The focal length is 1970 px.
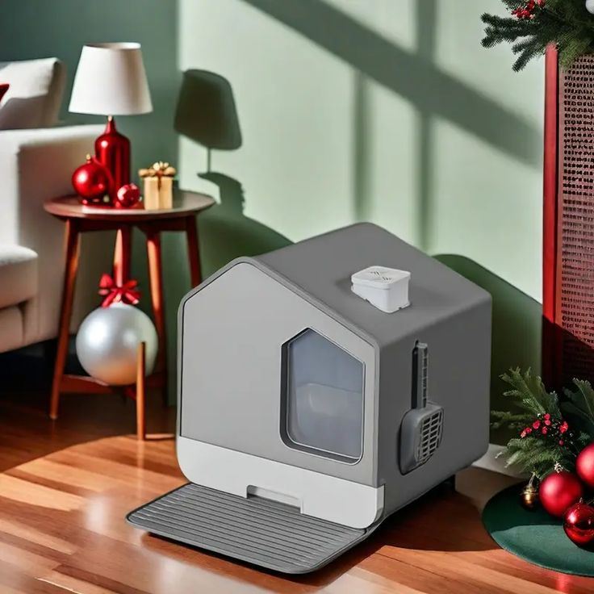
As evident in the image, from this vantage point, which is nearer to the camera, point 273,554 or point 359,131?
point 273,554

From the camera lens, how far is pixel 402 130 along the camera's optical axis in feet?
16.6

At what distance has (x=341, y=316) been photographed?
4.08 meters

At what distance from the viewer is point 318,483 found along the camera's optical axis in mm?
4242

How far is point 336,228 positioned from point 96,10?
1237 millimetres

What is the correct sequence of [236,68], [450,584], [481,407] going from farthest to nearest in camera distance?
[236,68] > [481,407] > [450,584]

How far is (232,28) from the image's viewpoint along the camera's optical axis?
548cm

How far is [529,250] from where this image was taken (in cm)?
479

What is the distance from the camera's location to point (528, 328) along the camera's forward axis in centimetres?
483

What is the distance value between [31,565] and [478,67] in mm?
1669

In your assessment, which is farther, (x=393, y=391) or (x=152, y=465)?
(x=152, y=465)

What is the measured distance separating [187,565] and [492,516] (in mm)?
807

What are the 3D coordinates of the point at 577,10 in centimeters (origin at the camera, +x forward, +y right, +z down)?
(401, 57, -58)

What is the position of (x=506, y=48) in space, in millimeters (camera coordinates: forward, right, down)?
(4695, 499, -592)

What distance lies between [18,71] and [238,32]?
2.24 ft

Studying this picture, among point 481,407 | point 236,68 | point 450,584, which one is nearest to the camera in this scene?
point 450,584

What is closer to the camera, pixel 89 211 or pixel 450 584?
pixel 450 584

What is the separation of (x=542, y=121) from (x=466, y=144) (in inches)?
10.6

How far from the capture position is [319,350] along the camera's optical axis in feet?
13.8

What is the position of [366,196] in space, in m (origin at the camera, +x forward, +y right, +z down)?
(5.22, 0.18, -0.27)

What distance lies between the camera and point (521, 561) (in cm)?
411

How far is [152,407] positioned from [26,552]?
1626 millimetres

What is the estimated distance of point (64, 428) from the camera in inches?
212
